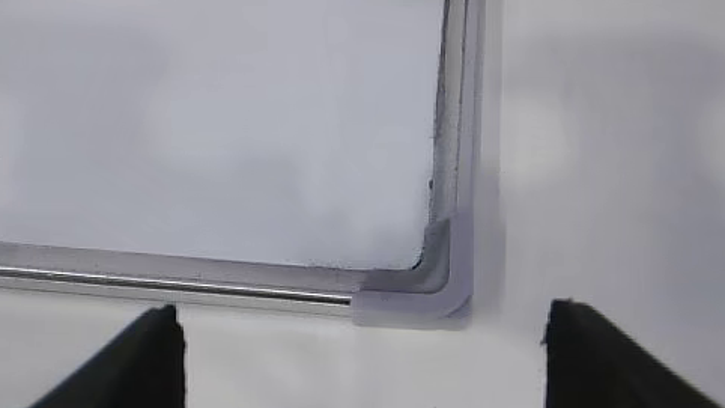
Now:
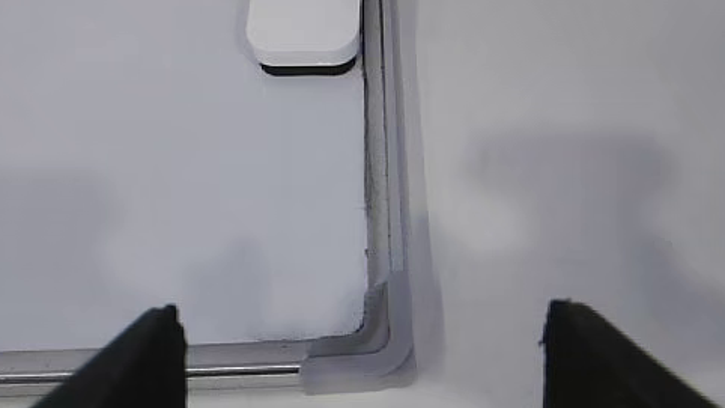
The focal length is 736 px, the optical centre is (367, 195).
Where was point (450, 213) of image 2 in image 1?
[525, 149]
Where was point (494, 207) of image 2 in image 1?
[573, 147]
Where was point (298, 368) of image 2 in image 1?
[349, 299]
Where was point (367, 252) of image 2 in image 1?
[431, 184]
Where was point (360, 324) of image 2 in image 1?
[417, 260]
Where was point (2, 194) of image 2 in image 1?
[57, 81]
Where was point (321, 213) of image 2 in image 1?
[386, 135]
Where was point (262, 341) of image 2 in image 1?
[314, 265]
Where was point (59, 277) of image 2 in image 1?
[111, 175]
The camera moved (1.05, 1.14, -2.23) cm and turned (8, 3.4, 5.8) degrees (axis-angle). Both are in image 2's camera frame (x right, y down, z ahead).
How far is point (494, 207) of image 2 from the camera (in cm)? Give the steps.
Match in image 1: (573, 147)
Lens distortion: small
Corrected for the turn = (573, 147) rotated by (-8, -3.4, -5.8) degrees = (526, 232)
Disparity in x = 526 − 494 = 32 px
Pixels from centre = 526 − 367 = 159 px
Depth = (focal length × move right − pixels from centre × move ahead) ÷ disparity = (736 × 1.05 − 159 × (-2.23)) ÷ 32 = (772.8 − (-354.57)) ÷ 32 = 1127.37 ÷ 32 = 35.2 cm
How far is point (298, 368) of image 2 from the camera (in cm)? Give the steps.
Match in image 1: (349, 299)
Lens distortion: small
Corrected for the turn = (349, 299) rotated by (-8, -3.4, -5.8) degrees = (320, 411)
Disparity in y = 411 − 368 = 43 px
Pixels from centre = 411 − 195 = 216 px
Depth = (focal length × move down − pixels from centre × move ahead) ÷ disparity = (736 × 1.14 − 216 × (-2.23)) ÷ 43 = (839.04 − (-481.68)) ÷ 43 = 1320.72 ÷ 43 = 30.7 cm
